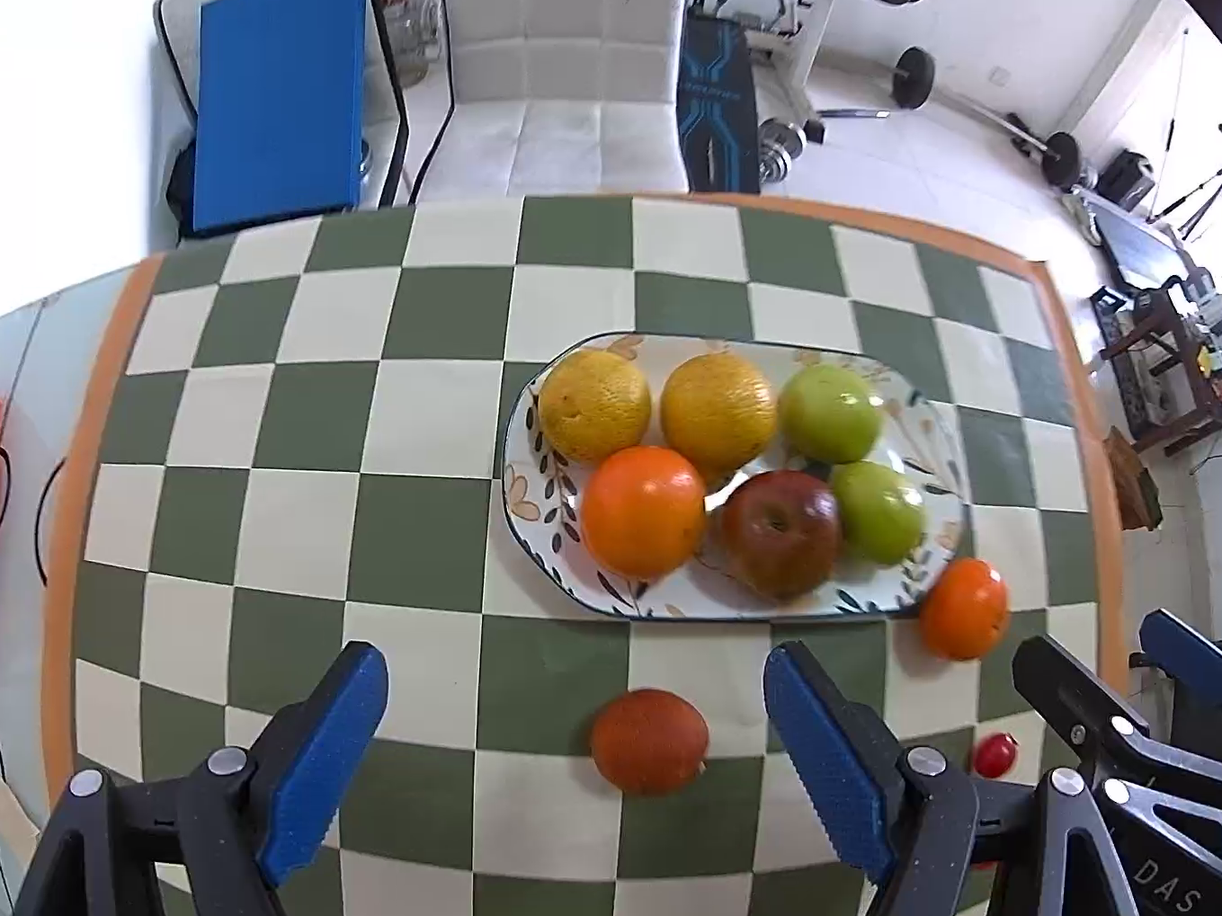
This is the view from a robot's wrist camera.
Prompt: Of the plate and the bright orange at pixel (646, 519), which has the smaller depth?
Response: the bright orange

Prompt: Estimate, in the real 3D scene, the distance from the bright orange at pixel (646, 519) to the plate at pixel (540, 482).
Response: around 0.074 m

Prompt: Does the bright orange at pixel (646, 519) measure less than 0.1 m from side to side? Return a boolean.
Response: true

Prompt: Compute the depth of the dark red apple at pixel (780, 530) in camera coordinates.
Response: around 0.237 m

